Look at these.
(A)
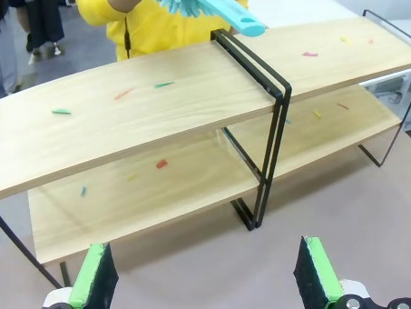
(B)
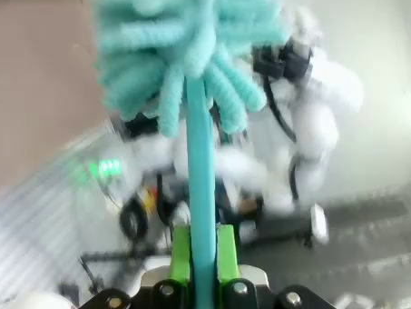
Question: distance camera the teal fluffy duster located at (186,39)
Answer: 4.4 inches

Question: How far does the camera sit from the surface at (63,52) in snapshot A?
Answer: 111.7 inches

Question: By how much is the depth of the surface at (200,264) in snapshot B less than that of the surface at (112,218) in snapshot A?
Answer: 15.6 inches

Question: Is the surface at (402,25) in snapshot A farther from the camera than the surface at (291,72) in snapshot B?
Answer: yes

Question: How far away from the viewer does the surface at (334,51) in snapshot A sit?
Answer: 21.2 inches

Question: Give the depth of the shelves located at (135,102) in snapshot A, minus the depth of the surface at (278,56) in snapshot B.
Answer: -7.9 inches

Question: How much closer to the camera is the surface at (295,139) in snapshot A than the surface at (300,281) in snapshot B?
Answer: 93.0 inches

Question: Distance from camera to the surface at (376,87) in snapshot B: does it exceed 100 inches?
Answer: yes

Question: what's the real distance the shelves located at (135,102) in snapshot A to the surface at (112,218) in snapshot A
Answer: 8.0 inches

